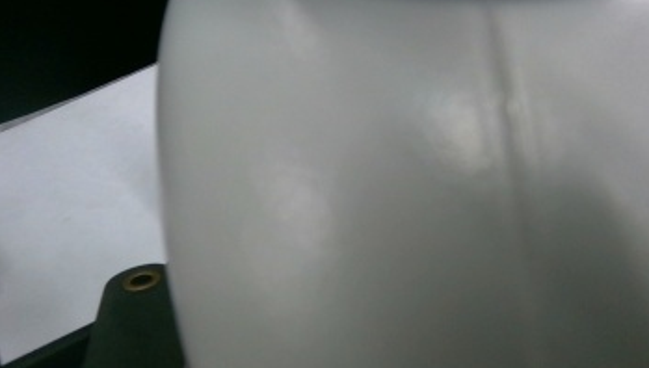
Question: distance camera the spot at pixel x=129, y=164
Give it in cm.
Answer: Somewhere near 39.8 cm.

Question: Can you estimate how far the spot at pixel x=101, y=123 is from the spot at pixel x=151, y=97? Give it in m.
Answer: They're about 0.062 m apart.

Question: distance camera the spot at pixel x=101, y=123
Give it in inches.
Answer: Estimated at 17.1 in.

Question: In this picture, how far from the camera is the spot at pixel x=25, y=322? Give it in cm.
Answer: I'd estimate 29.6 cm.

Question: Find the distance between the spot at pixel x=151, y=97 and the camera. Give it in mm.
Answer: It's 467 mm away.

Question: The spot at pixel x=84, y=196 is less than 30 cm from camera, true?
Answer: No

